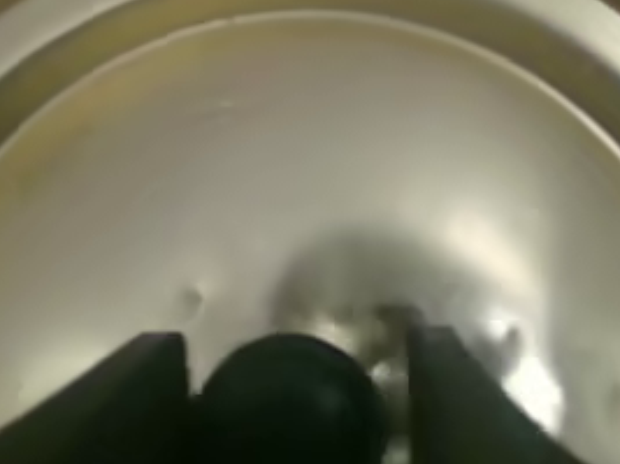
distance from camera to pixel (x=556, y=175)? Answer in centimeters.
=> 14.0 cm
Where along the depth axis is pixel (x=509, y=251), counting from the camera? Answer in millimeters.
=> 140 mm
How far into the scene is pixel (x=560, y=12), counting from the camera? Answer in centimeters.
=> 13.5 cm
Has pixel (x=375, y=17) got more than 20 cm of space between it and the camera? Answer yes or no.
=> No
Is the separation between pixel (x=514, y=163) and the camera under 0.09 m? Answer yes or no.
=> No
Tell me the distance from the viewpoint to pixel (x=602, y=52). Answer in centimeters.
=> 13.5 cm
